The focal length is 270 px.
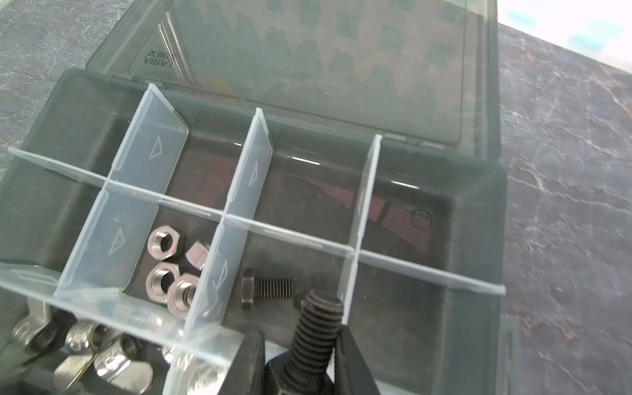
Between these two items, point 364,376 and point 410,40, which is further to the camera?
point 410,40

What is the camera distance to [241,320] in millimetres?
181

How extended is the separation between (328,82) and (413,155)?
10.4cm

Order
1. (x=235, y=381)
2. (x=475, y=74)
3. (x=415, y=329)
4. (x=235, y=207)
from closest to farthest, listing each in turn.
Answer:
(x=235, y=381), (x=235, y=207), (x=415, y=329), (x=475, y=74)

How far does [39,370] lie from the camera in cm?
16.8

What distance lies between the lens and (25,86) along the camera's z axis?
0.766 feet

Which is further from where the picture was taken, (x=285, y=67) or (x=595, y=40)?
(x=595, y=40)

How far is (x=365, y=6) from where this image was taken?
252 mm

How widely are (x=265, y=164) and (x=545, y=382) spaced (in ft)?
0.725

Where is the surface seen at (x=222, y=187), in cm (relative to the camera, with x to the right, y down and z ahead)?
(-7.3, -0.7, 20.5)

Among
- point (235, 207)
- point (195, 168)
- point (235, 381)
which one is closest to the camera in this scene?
point (235, 381)

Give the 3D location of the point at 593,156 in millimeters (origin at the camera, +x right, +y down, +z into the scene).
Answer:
(209, -29, 218)

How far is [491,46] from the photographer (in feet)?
0.722

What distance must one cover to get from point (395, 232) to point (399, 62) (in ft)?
0.453

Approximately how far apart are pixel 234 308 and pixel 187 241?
0.057 m

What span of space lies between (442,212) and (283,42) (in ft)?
0.623

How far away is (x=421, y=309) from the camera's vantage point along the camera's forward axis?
0.607 ft

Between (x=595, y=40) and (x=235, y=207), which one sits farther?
(x=595, y=40)

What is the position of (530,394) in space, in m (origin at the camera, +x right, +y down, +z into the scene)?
(0.130, 0.113, 0.177)

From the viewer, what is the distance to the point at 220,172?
0.208 metres

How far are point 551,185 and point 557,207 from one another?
1.6cm

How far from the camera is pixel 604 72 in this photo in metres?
0.238

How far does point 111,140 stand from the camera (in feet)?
0.713
